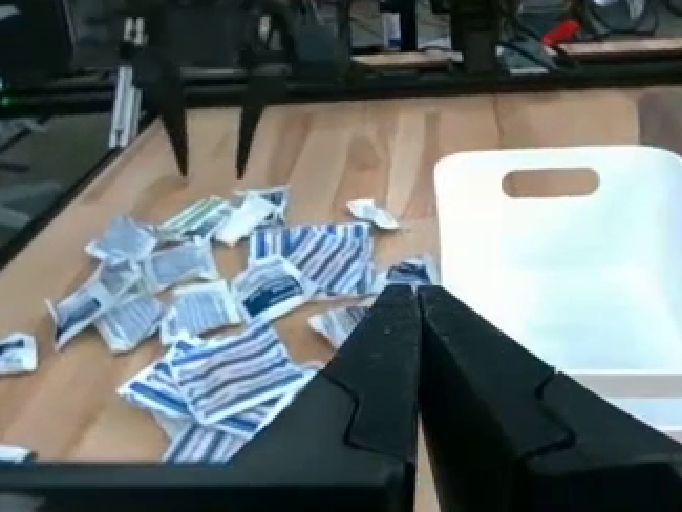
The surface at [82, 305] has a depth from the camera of 43.8 centimetres.
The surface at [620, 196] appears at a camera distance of 39.8 centimetres.
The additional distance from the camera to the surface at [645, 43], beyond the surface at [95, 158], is 10.5 centimetres.
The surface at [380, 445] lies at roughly 6.1 centimetres from the camera.
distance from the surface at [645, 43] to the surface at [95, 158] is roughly 63.6 centimetres
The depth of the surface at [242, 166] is 50.9 centimetres.
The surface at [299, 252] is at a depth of 47.3 centimetres.
